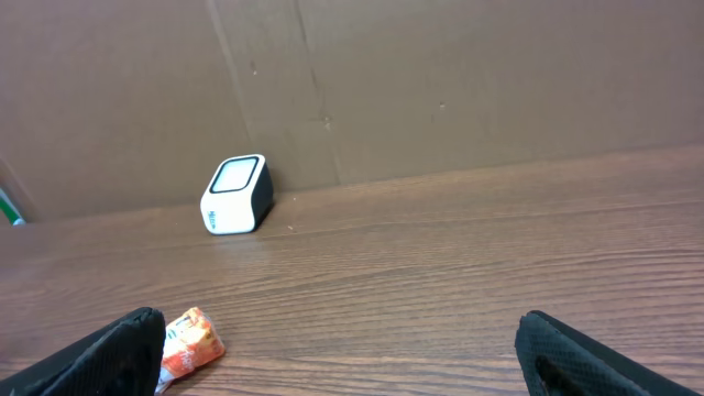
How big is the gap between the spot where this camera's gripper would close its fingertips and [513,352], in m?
0.247

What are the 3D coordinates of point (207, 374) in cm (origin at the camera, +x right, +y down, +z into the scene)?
(-13.0, 16.4, 32.6)

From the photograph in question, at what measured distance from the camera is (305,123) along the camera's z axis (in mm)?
627

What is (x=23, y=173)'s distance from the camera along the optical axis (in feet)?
2.635

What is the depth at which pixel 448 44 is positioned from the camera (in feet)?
1.741

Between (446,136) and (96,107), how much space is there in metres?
0.664

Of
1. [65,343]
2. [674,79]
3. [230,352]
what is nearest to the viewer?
[230,352]

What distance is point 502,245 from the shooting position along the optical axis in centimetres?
40.7

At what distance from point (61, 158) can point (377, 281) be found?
772 mm

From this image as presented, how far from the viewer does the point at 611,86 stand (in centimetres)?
51.8

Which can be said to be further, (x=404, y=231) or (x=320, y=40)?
(x=320, y=40)

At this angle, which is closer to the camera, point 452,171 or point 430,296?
point 430,296

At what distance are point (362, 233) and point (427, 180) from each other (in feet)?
0.574

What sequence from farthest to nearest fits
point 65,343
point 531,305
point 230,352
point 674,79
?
point 674,79 → point 65,343 → point 230,352 → point 531,305

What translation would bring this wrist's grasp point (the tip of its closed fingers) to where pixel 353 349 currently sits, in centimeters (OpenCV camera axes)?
(0.4, 10.2, 22.5)

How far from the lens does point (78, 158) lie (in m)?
0.756

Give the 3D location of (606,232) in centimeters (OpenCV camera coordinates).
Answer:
(28.4, 4.0, 39.0)

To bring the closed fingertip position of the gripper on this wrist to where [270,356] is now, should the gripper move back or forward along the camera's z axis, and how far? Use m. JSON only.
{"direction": "forward", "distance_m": 0.235}

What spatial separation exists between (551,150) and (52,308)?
77.3cm

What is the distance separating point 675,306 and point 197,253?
0.556m

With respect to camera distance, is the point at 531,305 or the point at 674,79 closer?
the point at 531,305

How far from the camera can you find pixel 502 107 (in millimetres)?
558

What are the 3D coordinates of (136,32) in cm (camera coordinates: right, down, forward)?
(-36.2, -28.0, 60.3)

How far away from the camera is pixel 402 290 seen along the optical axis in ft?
1.231

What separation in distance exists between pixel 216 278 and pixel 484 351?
1.100 feet

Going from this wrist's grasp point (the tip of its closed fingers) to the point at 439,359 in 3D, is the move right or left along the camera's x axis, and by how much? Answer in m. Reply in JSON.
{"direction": "right", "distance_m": 0.075}

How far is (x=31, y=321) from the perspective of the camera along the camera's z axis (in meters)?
0.464
